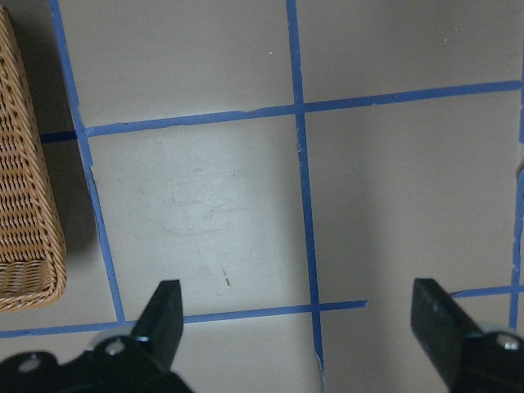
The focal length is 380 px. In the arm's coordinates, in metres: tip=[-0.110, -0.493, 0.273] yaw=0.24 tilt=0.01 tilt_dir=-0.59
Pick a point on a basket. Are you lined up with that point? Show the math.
Basket: at (31, 235)
Going straight down, the gripper lands at: (283, 178)
Error right in the image ≈ -0.280 m
Error up in the image ≈ -0.057 m
Image right, in the arm's axes = (cos(yaw), sin(yaw)) = (cos(0.24), sin(0.24)) = (0.971, 0.238)
Image up, in the arm's axes = (-sin(yaw), cos(yaw)) = (-0.238, 0.971)
Move = error right × image right + error up × image up = -0.280 × (0.971, 0.238) + (-0.057) × (-0.238, 0.971) = (-0.258, -0.122) m
Goal = tip + move = (-0.110, -0.493) + (-0.258, -0.122) = (-0.368, -0.615) m
Distance to move = √((-0.258)² + (-0.122)²) = 0.285 m
Lined up (within 0.02 m)? 0.285 ≥ 0.02, so no
